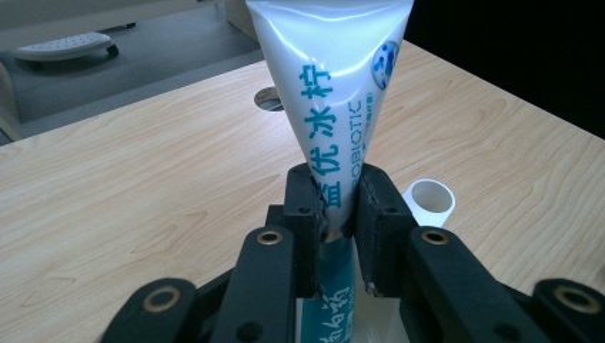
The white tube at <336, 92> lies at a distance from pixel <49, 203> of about 12 in.
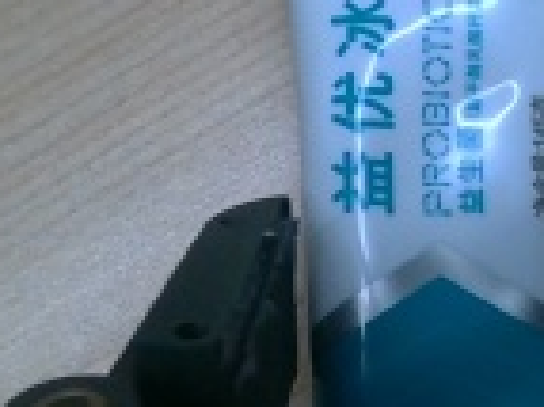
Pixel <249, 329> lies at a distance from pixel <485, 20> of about 2 in.
